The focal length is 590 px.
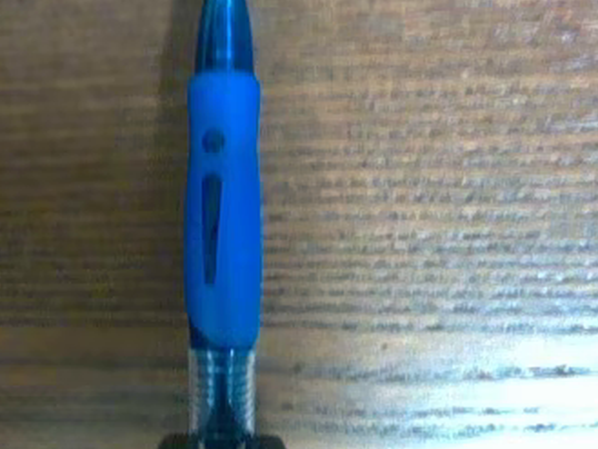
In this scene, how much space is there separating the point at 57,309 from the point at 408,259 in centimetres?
6.0

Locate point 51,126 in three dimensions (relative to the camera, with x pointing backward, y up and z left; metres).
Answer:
(-0.095, 0.017, 0.042)

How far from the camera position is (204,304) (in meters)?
0.086

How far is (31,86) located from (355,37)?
2.12 inches

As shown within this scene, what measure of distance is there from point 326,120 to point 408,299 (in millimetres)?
32

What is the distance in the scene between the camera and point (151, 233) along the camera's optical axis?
9.7 centimetres

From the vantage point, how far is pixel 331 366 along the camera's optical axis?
0.100 meters

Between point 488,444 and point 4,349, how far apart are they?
0.277 feet

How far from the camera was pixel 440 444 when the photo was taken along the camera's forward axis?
0.333ft

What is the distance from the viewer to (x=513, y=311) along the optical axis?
101 millimetres

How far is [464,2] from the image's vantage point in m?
0.097

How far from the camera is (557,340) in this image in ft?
0.333

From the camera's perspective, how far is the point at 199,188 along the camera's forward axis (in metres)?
0.087

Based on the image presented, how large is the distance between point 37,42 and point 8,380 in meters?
0.059

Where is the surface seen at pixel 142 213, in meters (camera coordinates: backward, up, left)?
(-0.097, 0.002, 0.026)

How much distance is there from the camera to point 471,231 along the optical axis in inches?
3.93

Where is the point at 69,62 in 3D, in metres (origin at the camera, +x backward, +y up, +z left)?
(-0.095, 0.027, 0.038)

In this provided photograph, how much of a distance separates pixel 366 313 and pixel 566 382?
0.035m
